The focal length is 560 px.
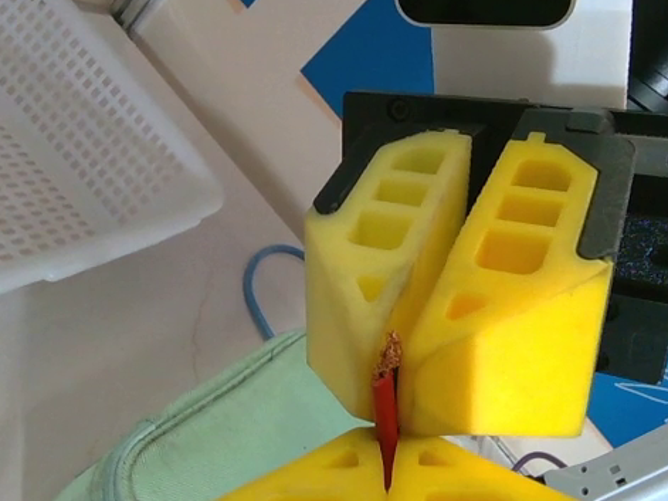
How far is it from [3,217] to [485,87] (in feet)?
1.321

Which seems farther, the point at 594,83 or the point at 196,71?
the point at 196,71

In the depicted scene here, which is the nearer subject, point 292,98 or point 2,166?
point 2,166

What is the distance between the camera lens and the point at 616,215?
9.2 centimetres

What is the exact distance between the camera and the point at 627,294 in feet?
0.438

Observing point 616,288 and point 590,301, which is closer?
point 590,301

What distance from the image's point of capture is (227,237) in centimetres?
63.5

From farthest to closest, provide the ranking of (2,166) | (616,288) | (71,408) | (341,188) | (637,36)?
(2,166) > (71,408) > (637,36) > (616,288) > (341,188)

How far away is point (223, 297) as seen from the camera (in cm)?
56.5

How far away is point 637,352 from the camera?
0.136 metres

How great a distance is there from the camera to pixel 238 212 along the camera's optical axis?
0.686 metres

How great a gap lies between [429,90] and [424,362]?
2.248 feet

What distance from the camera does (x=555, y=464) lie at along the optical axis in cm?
76.8

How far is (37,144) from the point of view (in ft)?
1.636

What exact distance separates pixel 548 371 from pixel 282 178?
2.465ft

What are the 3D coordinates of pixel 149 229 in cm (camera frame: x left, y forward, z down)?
(12.2, 38.2, -1.4)

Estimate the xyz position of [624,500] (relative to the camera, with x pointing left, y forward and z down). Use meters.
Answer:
(-0.223, 0.408, 0.192)

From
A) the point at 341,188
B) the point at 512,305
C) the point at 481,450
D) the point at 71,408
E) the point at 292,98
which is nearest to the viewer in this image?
the point at 512,305

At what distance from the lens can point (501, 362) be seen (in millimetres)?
80

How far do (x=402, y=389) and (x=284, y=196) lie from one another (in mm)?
753

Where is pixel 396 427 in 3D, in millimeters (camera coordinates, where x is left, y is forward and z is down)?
(-9, 82, 26)

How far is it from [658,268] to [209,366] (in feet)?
1.374

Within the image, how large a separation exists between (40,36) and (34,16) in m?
0.017
